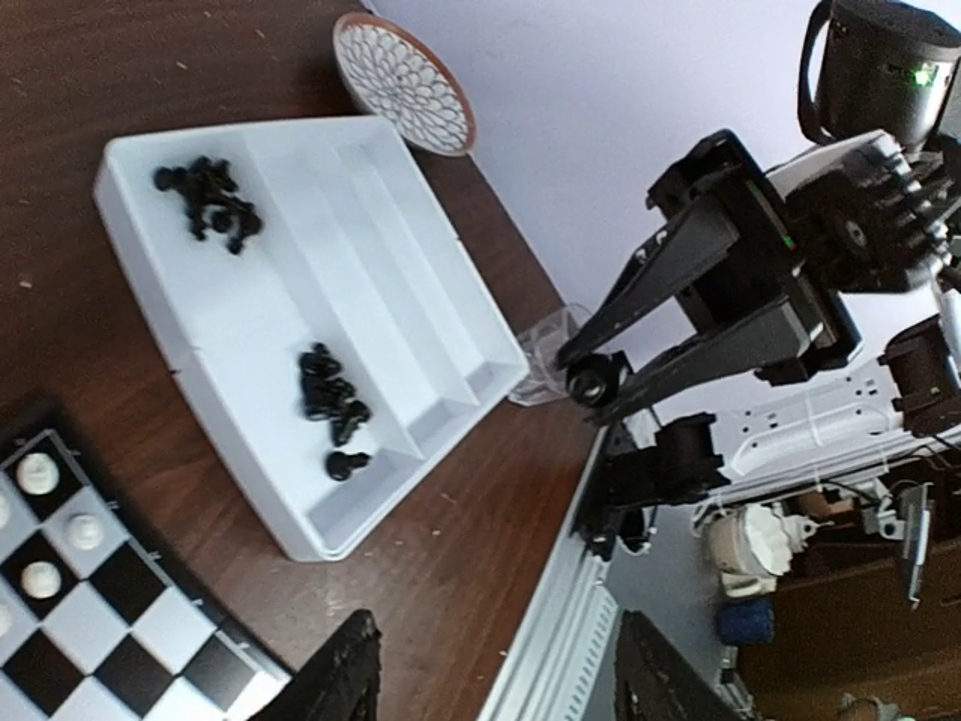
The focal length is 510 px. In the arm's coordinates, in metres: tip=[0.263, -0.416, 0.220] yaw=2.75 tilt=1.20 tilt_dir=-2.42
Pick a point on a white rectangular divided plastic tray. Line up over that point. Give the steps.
White rectangular divided plastic tray: pixel (358, 266)
Where the gripper would land: (200, 620)
Gap right in the picture ≈ 0.055 m
Gap up in the picture ≈ 0.272 m
Picture right, in the arm's axes = (cos(yaw), sin(yaw)) = (cos(2.75), sin(2.75)) = (-0.924, 0.382)
Picture up, in the arm's axes = (-sin(yaw), cos(yaw)) = (-0.382, -0.924)
Move = gap right × picture right + gap up × picture up = 0.055 × (-0.924, 0.382) + 0.272 × (-0.382, -0.924) = (-0.155, -0.230) m
Target = tip + move = (0.263, -0.416) + (-0.155, -0.230) = (0.108, -0.646) m
Distance to move = √((-0.155)² + (-0.230)²) = 0.277 m
Lined up to begin with (within 0.02 m)? 0.277 ≥ 0.02, so no
